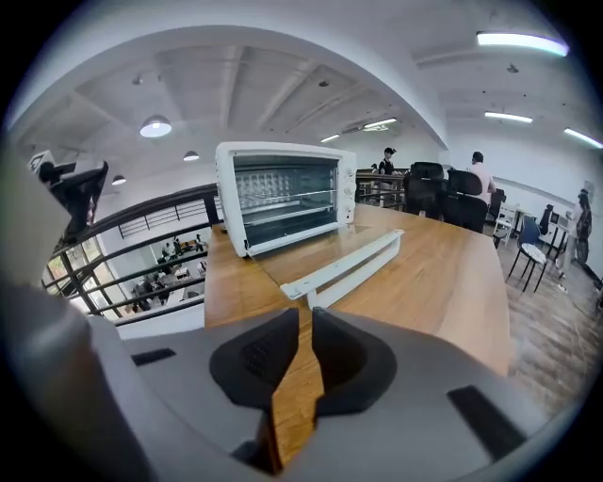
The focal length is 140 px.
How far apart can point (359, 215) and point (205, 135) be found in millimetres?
6569

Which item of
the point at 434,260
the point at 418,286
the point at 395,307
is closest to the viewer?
the point at 395,307

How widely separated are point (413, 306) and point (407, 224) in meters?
0.50

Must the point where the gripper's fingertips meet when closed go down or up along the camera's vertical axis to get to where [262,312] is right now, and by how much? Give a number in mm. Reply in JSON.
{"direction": "down", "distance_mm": 63}

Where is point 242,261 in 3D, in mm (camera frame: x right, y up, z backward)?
(-164, -58, -353)

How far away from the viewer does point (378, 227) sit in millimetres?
535

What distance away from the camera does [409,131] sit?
343.4 centimetres

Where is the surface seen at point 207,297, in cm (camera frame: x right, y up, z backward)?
(-18.5, -11.2, -22.9)

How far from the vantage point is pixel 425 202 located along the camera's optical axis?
4.083ft

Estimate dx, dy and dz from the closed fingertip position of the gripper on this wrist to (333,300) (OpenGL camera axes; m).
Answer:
(0.051, -0.046, -0.108)

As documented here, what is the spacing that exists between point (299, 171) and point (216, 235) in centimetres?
44.7

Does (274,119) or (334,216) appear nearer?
(334,216)

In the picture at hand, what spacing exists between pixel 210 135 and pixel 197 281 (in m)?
6.18

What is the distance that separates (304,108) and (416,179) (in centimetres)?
472.4

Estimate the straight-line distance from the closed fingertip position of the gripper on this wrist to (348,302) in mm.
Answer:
144

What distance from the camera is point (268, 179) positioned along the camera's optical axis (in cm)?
54.3

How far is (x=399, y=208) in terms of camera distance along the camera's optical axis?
2063mm

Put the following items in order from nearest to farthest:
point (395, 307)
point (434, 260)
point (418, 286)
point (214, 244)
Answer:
point (395, 307)
point (418, 286)
point (434, 260)
point (214, 244)

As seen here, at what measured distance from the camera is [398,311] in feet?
0.61

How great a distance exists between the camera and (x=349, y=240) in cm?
42.9

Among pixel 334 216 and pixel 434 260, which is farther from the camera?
pixel 334 216

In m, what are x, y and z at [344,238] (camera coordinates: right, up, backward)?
(0.124, 0.001, -0.441)

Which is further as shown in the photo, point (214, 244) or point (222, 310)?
point (214, 244)

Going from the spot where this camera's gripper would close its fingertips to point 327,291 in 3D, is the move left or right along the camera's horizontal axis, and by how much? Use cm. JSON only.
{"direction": "right", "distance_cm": 4.0}

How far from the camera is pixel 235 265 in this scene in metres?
0.33

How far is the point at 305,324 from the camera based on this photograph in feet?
0.60

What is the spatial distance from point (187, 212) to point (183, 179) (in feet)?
4.43
